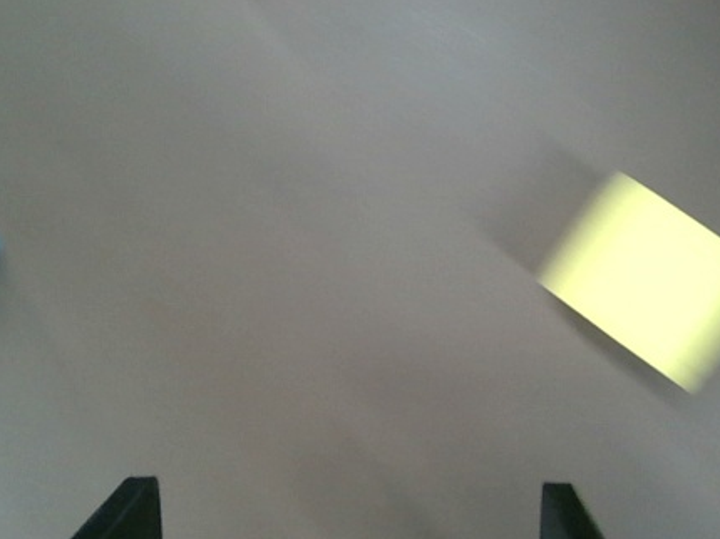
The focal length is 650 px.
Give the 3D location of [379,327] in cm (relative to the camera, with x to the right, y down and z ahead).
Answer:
(1.1, 3.2, 35.8)

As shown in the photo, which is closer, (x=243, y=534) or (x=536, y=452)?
(x=536, y=452)

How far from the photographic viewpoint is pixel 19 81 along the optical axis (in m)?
0.403

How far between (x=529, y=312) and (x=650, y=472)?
0.342ft

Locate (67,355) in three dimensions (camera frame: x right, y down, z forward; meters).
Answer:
(-0.177, 0.052, 0.404)

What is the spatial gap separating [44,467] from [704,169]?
16.43 inches

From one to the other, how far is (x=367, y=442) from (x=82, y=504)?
18.4 centimetres

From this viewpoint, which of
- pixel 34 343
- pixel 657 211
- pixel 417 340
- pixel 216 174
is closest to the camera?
pixel 657 211

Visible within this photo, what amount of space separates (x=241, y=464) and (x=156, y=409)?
61 mm

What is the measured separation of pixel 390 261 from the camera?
0.354m

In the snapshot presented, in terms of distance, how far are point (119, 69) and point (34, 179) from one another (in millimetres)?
86

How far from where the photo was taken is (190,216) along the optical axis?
1.250 feet

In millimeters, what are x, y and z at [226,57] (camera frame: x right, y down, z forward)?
(-75, -121, 371)

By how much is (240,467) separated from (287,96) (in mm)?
214

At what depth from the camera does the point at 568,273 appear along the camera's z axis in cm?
27.4

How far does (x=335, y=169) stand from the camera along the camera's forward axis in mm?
359

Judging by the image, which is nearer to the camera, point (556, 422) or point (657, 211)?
point (657, 211)

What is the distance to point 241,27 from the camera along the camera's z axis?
36.9 cm

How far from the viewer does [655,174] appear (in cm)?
32.0

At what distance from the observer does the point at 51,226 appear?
40.3cm

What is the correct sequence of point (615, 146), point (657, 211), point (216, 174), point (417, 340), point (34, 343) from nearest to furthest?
point (657, 211)
point (615, 146)
point (417, 340)
point (216, 174)
point (34, 343)

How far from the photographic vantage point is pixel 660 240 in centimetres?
26.4

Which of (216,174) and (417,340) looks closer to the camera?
(417,340)
